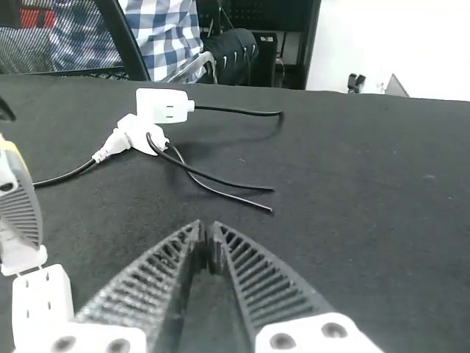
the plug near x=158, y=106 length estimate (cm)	5.4
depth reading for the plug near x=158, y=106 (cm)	30.5
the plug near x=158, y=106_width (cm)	3.1
